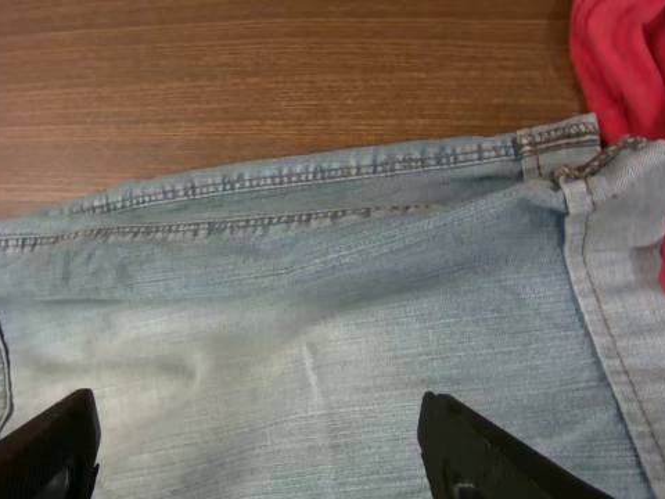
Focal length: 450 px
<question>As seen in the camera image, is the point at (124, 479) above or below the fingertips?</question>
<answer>below</answer>
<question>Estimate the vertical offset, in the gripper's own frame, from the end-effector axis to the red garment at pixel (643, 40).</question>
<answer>up by 73 mm</answer>
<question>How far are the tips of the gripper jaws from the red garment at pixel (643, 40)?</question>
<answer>238 mm</answer>
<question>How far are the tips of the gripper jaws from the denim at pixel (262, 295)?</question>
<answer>143 mm</answer>
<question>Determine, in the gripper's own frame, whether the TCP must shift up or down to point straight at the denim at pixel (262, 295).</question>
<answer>down</answer>
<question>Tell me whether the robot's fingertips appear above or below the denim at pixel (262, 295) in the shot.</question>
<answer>below</answer>
